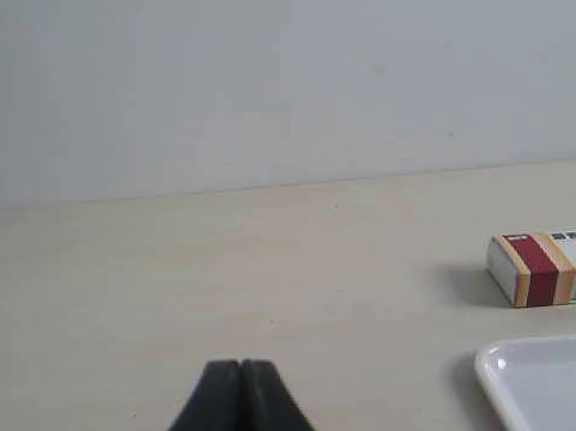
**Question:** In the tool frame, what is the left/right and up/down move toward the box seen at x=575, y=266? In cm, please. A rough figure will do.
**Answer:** 24 cm right, 9 cm down

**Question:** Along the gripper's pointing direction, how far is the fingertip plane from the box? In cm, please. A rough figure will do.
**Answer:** 29 cm

